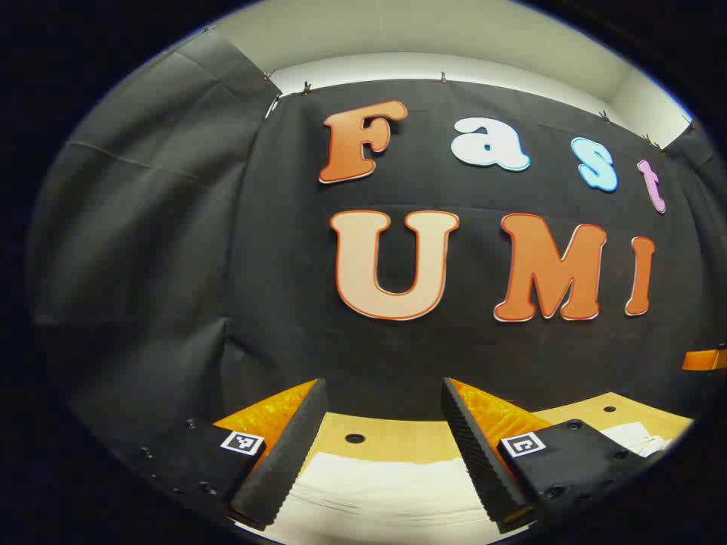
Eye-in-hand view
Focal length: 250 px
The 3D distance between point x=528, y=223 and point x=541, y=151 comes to 254 millimeters.
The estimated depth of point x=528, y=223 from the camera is 465 millimeters.
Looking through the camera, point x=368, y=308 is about 587 millimeters away.
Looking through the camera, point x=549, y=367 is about 459 millimeters away.
